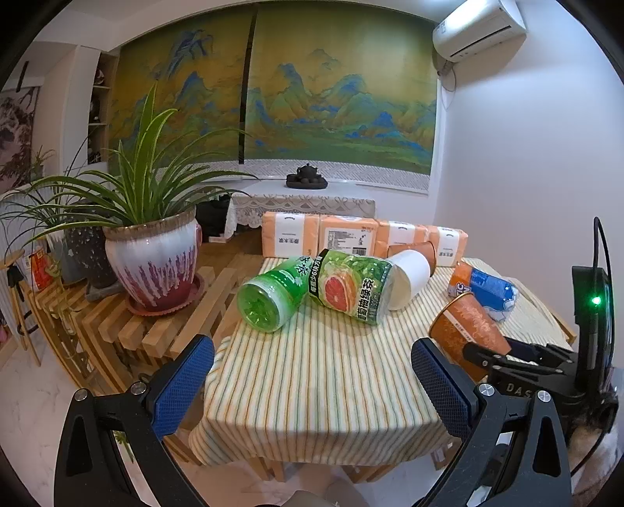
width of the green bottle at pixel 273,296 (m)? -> I'd say 0.061 metres.
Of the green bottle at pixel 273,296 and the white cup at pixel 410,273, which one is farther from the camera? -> I think the white cup.
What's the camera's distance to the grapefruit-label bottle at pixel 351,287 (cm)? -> Roughly 28.0 centimetres.
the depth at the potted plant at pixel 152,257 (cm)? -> I'd say 25.9 centimetres.
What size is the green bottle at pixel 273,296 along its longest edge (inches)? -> I make the green bottle at pixel 273,296 about 3.8 inches.
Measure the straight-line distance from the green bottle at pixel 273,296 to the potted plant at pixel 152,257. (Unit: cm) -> I'd say 17.0 centimetres.
